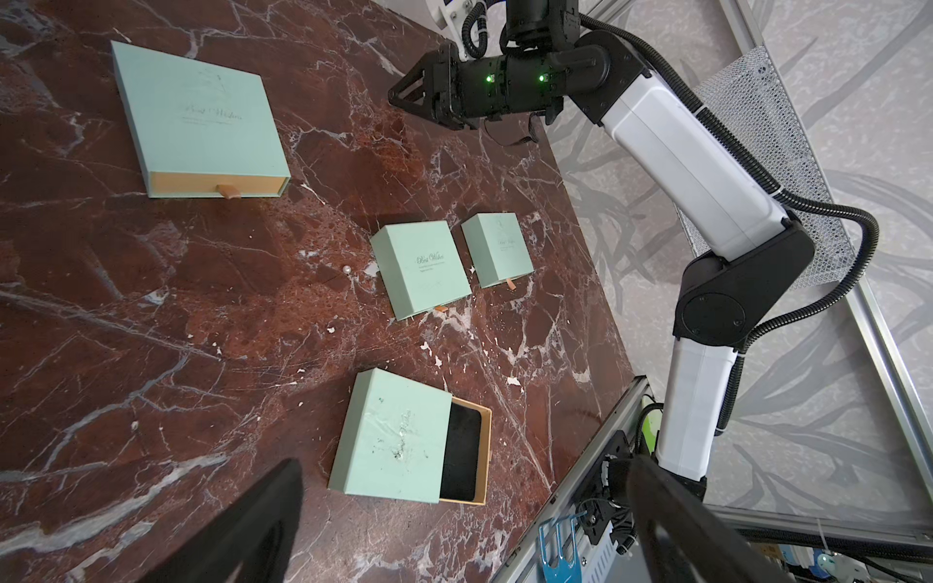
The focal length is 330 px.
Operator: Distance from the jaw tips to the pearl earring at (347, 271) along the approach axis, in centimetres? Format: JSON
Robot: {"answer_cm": 24.4}
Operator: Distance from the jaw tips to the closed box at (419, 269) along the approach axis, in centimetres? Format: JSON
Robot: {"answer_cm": 26.1}
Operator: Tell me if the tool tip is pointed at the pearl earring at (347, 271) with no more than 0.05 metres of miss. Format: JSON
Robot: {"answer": false}
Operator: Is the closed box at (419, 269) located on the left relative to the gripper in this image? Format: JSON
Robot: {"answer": true}
